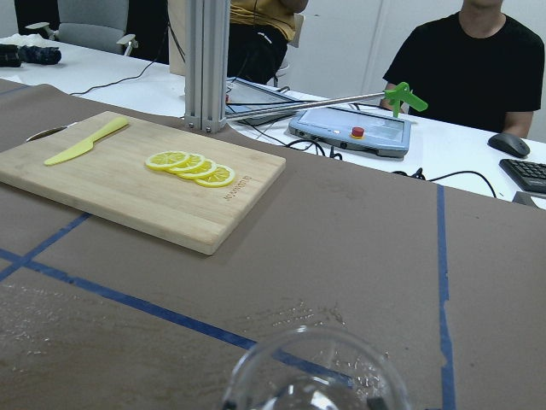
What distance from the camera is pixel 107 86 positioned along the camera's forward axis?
115.1 cm

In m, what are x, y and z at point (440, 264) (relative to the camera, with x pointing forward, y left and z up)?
(0.447, -0.189, -0.069)

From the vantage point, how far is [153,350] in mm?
310

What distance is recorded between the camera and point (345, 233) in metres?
0.476

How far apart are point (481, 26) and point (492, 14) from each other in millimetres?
46

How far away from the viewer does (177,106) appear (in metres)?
1.074

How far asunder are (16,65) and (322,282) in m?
1.276

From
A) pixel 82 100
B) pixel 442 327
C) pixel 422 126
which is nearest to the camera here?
pixel 442 327

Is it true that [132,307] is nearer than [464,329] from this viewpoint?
Yes

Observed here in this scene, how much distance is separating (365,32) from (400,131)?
4.912 ft

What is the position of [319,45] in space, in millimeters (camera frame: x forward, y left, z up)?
(2384, -275, 955)

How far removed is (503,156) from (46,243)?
3.465 feet

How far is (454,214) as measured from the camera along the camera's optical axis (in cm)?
54.4

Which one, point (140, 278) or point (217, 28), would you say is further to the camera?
point (217, 28)

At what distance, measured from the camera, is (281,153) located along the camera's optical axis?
2.131ft

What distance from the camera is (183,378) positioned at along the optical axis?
0.292 metres

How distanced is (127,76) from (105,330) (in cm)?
111.2

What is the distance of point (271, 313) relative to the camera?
0.355 m

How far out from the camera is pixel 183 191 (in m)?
0.483

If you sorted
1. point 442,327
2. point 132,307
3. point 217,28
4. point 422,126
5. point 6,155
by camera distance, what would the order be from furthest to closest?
point 422,126
point 217,28
point 6,155
point 442,327
point 132,307

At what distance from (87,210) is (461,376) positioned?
0.410 m

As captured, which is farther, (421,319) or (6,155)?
(6,155)

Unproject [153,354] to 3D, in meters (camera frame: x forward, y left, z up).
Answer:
(0.307, 0.093, -0.117)
